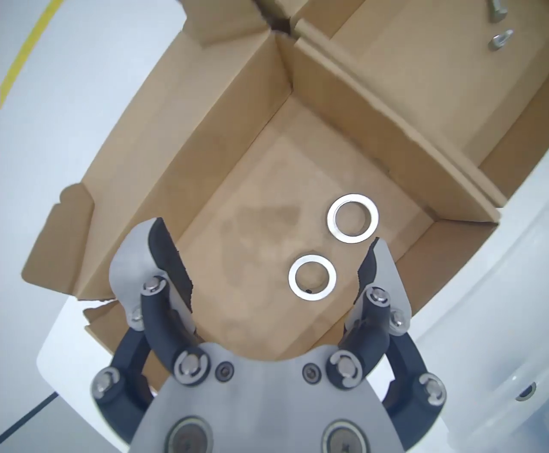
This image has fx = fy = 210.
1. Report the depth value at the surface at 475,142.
The surface at 475,142 sits about 7.7in away.
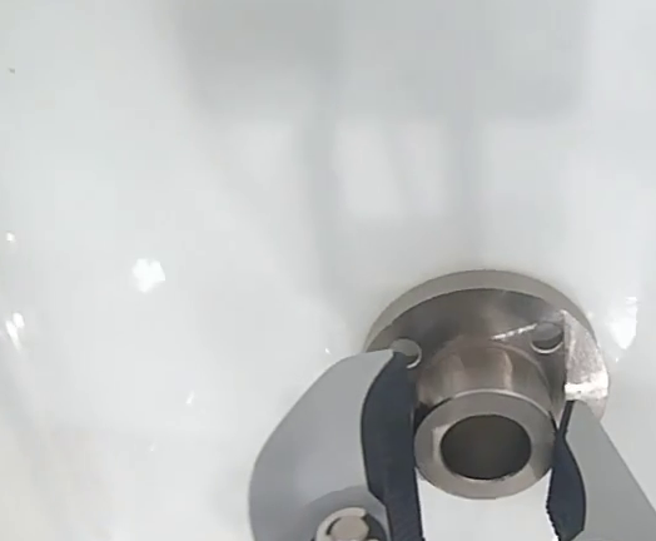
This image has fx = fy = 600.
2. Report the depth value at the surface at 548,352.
The surface at 548,352 sits about 4.8in away.
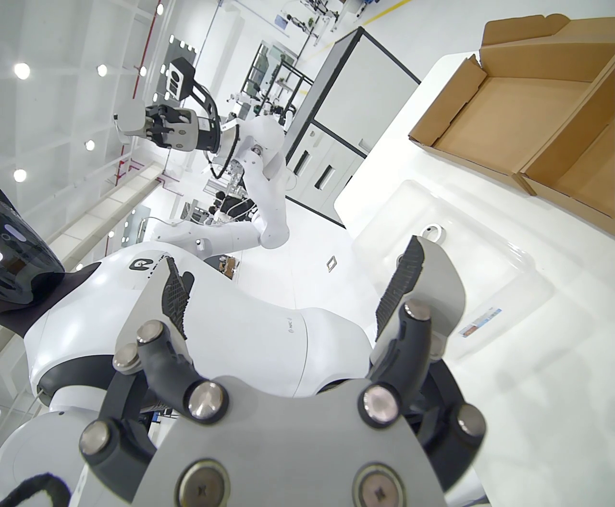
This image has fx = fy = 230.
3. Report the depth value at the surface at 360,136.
The surface at 360,136 sits about 38.6in away.
